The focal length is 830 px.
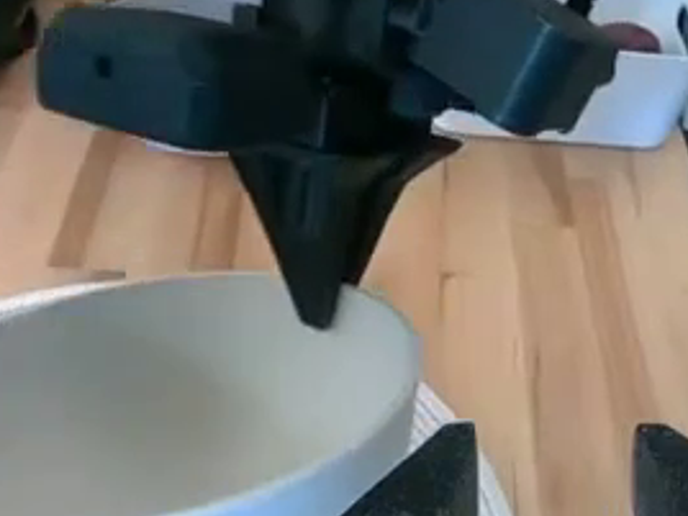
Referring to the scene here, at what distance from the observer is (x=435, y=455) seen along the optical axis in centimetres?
9.3

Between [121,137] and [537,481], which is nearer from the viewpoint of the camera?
[537,481]

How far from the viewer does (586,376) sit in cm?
45.0

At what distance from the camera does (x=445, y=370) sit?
17.68 inches

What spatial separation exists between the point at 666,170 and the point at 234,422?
1.314 feet

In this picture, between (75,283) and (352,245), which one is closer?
(352,245)

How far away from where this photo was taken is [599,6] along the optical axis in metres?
0.659

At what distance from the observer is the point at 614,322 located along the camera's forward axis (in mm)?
477

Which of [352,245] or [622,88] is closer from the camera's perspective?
[352,245]

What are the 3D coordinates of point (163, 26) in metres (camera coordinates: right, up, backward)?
(-0.040, 0.053, -0.205)

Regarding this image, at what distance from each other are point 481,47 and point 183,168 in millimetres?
351

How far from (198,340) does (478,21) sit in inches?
6.10

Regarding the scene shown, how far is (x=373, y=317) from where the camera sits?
0.939 feet

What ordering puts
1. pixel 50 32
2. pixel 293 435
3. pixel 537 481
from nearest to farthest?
pixel 50 32 < pixel 293 435 < pixel 537 481

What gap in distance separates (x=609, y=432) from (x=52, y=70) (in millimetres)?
324

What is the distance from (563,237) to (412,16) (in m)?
0.313

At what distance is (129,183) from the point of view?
21.27 inches

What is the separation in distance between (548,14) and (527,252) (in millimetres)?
303

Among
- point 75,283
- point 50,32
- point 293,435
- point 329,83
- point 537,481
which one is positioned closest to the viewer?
point 50,32

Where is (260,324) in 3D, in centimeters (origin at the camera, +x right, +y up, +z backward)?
(-2.9, -2.5, -31.2)

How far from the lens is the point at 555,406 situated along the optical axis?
434 millimetres

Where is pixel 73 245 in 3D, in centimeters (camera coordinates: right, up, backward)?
(-15.0, 0.6, -50.4)

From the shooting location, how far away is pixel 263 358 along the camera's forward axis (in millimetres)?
310
